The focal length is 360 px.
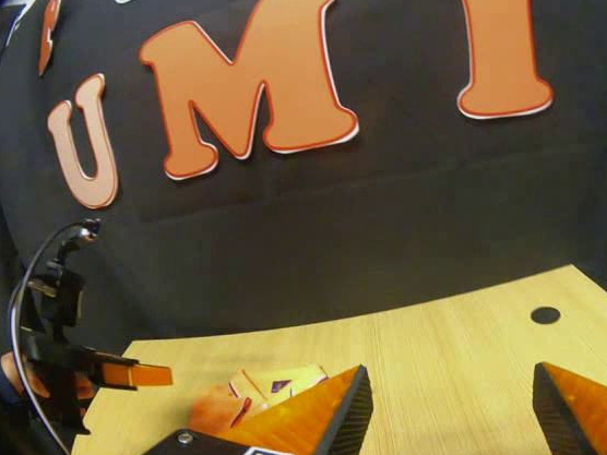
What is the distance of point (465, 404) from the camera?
1.231 ft

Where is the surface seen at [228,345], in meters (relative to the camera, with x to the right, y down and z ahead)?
(-0.181, 0.279, 0.719)

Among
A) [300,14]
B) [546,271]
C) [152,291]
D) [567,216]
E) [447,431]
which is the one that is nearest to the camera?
[447,431]

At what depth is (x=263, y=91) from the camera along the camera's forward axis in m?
0.513

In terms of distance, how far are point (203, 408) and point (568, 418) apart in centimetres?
58.9

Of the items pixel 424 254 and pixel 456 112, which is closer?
pixel 456 112

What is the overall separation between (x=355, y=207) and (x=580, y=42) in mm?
493

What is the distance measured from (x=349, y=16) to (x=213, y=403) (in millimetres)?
716

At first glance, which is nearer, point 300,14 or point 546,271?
point 300,14

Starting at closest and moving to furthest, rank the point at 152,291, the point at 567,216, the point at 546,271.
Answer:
the point at 567,216
the point at 546,271
the point at 152,291

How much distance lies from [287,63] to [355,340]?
53.8 centimetres

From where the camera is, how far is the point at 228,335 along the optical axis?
29.80 inches

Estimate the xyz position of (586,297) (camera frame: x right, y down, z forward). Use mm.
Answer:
(486, 151, 457)

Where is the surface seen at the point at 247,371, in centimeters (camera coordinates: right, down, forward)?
(-12.5, 29.1, 59.7)

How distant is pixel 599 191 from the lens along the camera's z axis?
46.2 cm

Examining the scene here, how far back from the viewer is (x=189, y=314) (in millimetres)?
786

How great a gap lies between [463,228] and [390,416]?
373 mm

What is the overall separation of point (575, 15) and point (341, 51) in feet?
1.258

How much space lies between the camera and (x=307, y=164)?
0.556 m

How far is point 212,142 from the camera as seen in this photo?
1.872 ft

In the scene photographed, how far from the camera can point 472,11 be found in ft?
1.231

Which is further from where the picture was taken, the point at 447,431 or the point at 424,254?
the point at 424,254

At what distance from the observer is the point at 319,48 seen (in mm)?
464
